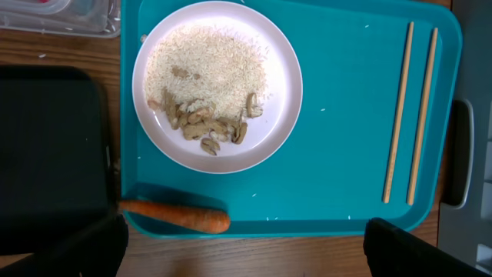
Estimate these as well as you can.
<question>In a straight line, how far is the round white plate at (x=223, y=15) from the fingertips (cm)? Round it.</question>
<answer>24 cm</answer>
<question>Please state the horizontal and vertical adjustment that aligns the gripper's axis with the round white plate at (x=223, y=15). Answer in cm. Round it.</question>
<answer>left 3 cm, up 7 cm</answer>
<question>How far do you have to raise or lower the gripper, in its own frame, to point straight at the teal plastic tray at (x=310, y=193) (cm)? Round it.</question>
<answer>down 14 cm</answer>
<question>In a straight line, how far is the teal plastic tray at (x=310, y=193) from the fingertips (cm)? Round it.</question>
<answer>25 cm</answer>
